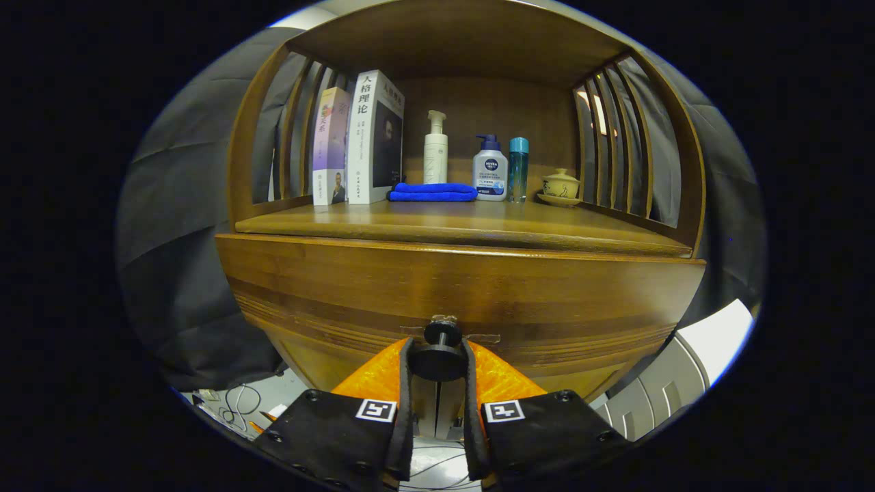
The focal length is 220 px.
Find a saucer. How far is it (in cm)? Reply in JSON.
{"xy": [558, 201], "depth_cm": 36.3}
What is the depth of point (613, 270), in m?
0.14
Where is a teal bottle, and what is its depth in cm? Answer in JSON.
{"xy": [518, 169], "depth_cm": 36.0}
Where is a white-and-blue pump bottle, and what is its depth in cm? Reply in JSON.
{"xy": [490, 169], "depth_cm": 35.0}
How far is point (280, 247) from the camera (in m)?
0.16
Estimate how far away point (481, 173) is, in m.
0.36
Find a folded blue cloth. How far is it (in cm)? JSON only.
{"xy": [433, 192], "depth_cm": 32.8}
